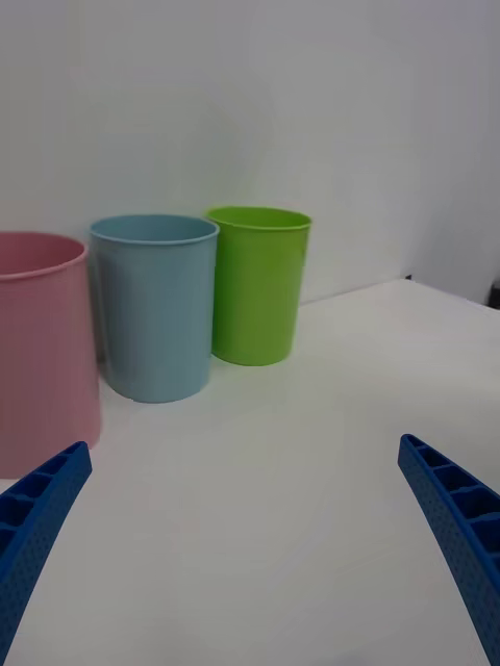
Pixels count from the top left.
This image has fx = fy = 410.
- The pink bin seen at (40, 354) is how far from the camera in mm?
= 378
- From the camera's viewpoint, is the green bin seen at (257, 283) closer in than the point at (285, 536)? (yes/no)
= no
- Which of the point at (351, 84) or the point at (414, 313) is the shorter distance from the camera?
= point at (351, 84)
